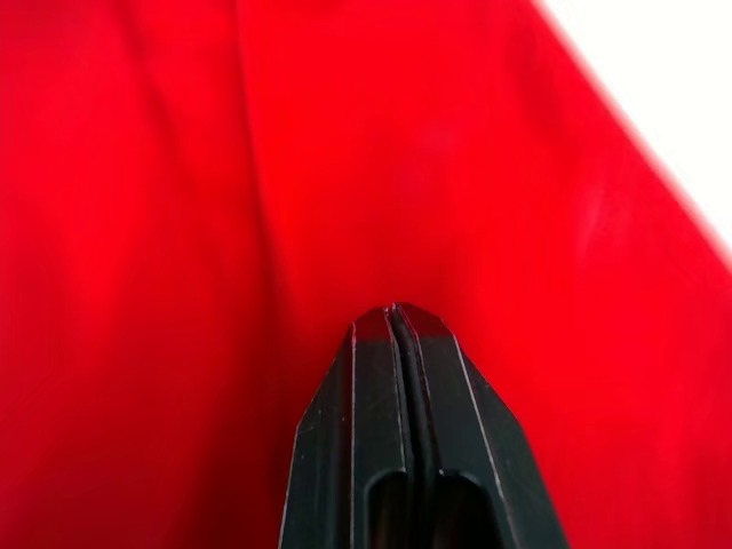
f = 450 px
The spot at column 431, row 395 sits 6 centimeters from the camera.
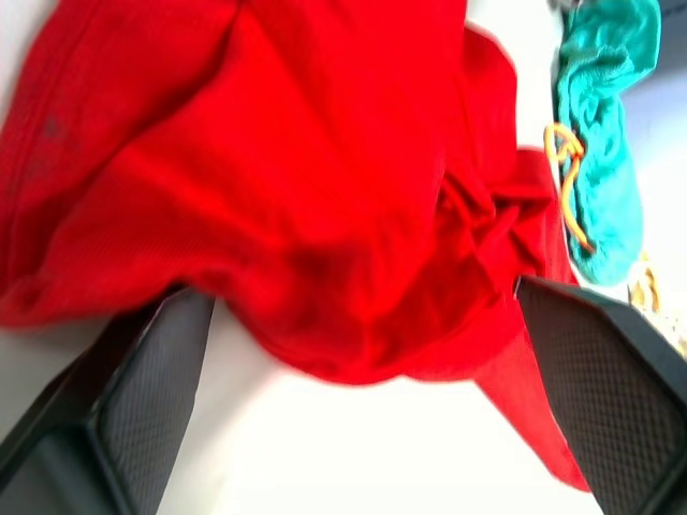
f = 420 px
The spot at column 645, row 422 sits 6 centimeters from the camera.
